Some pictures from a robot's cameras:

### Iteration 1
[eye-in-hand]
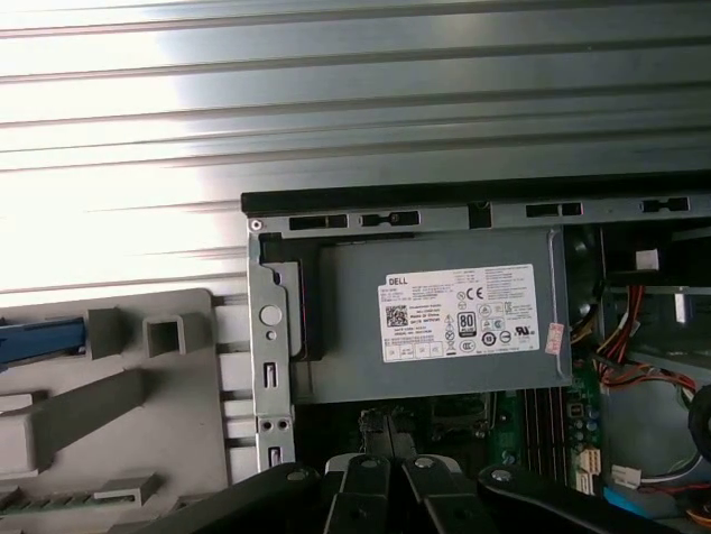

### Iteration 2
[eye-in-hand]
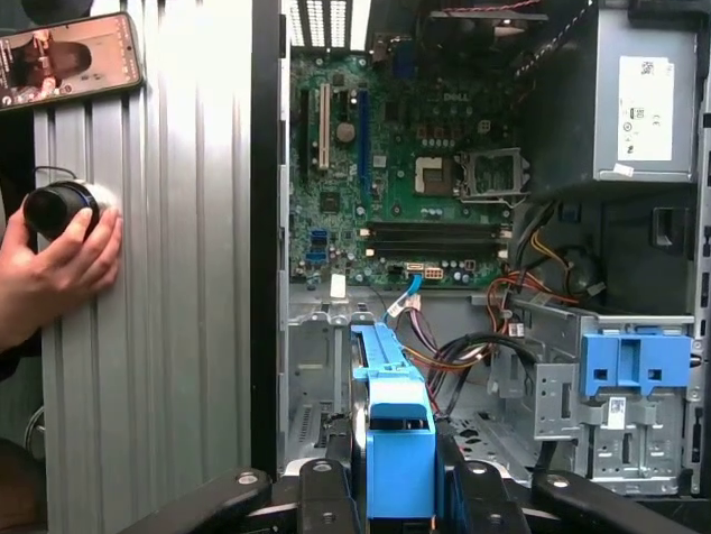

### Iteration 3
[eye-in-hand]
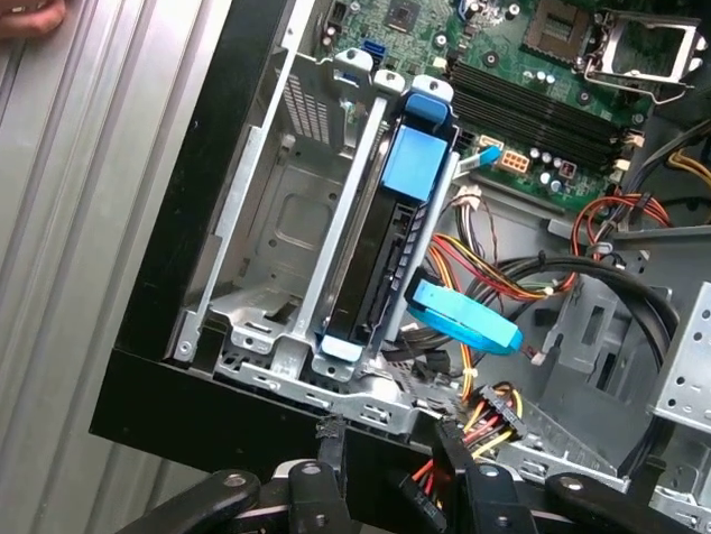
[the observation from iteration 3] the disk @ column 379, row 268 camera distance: 0.19 m
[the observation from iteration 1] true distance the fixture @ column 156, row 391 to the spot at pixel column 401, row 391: 0.24 m
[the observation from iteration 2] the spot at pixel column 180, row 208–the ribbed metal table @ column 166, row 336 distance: 0.14 m
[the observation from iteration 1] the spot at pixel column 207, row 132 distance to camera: 0.37 m
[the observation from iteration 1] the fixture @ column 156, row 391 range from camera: 0.36 m
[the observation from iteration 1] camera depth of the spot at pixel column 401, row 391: 0.21 m
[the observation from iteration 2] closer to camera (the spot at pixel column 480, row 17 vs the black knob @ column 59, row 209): The spot at pixel column 480, row 17
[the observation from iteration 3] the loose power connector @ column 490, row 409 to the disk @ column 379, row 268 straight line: 0.07 m
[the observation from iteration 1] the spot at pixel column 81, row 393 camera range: 0.28 m
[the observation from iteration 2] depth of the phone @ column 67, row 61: 0.46 m
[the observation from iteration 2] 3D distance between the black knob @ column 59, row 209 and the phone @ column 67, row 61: 0.16 m
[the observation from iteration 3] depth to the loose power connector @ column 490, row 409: 0.18 m
